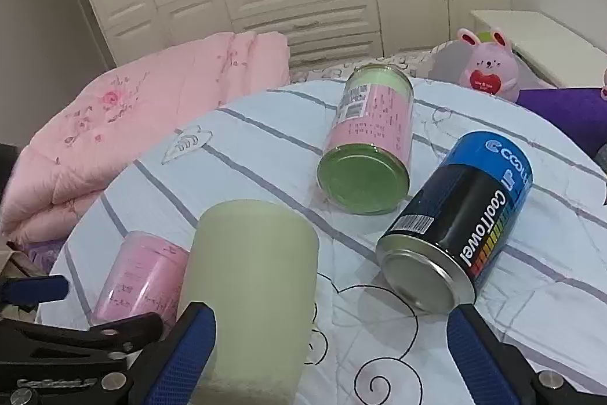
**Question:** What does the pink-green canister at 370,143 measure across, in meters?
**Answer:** 0.062 meters

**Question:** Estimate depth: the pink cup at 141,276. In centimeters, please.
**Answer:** 19.7 centimeters

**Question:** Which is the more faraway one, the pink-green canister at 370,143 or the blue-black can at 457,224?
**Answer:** the pink-green canister

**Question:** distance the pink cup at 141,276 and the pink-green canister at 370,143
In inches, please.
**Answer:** 6.7 inches

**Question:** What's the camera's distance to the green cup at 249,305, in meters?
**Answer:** 0.162 meters

